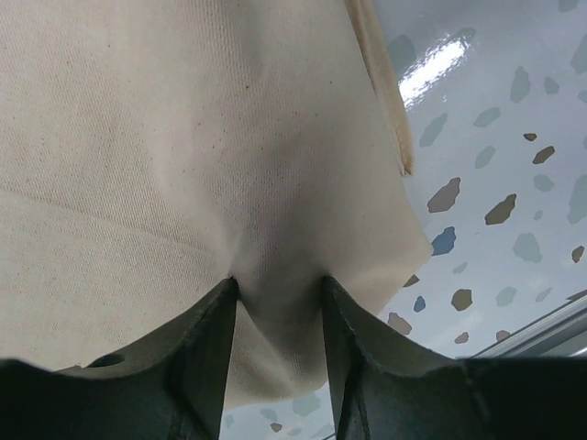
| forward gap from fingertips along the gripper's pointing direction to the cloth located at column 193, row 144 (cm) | 3.5 |
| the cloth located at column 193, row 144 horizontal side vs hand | left |
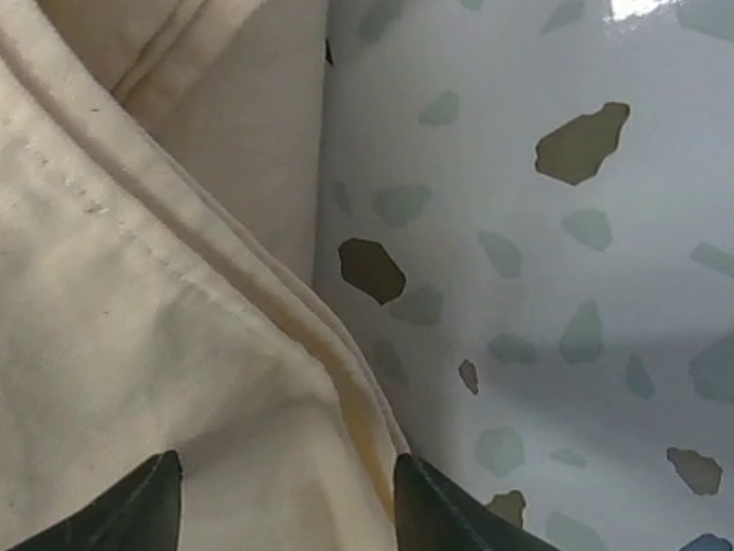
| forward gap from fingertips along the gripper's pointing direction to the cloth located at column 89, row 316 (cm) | 1.8 |
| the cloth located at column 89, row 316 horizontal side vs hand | left |
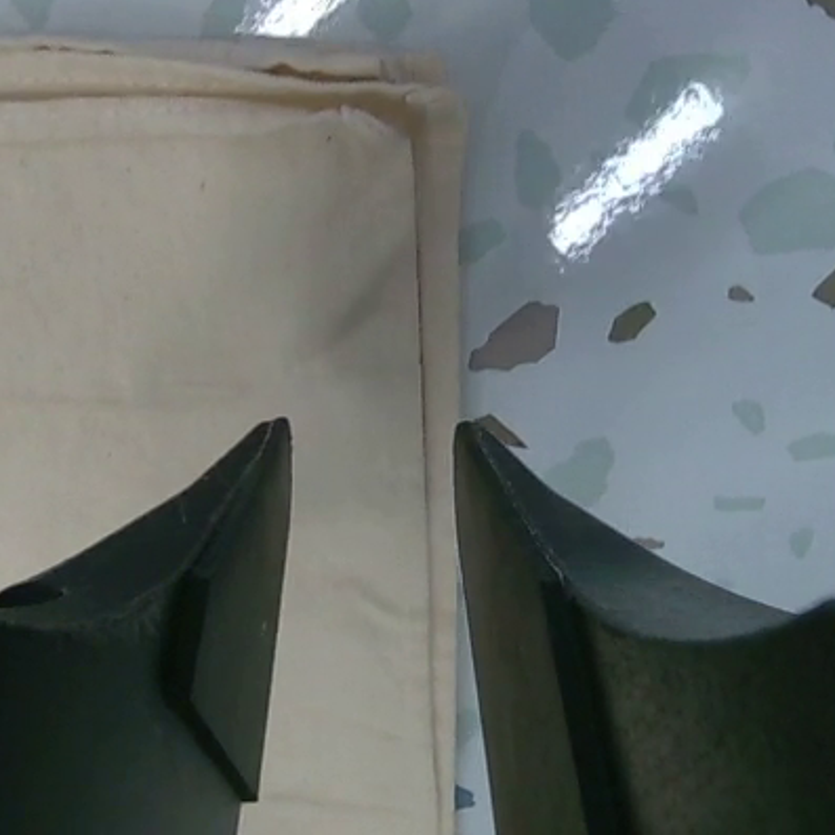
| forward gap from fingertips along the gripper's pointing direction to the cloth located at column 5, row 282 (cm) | 3.6 |
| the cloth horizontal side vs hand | left |
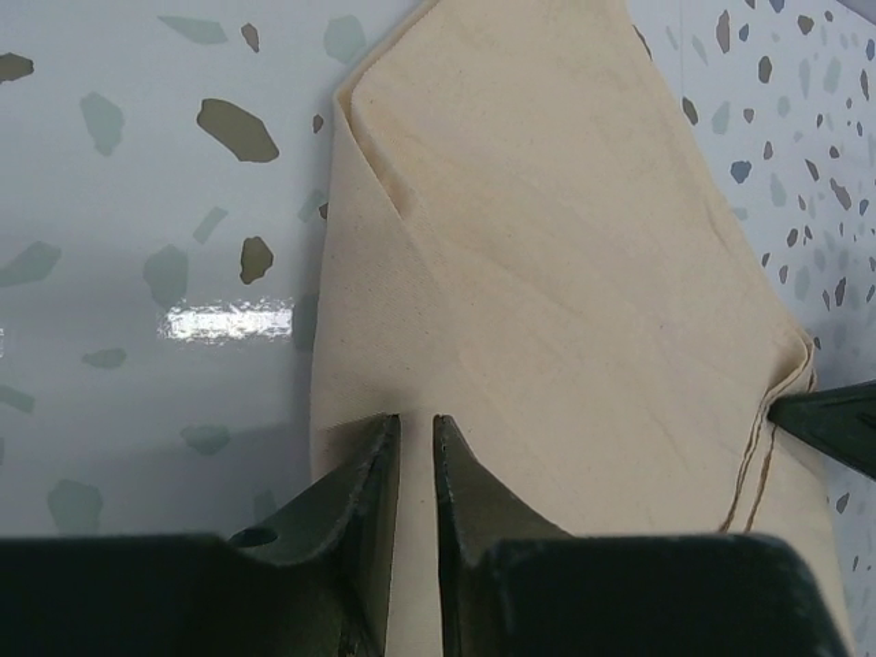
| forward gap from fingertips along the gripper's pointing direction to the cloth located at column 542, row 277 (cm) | 5.8 |
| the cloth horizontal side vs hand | right |
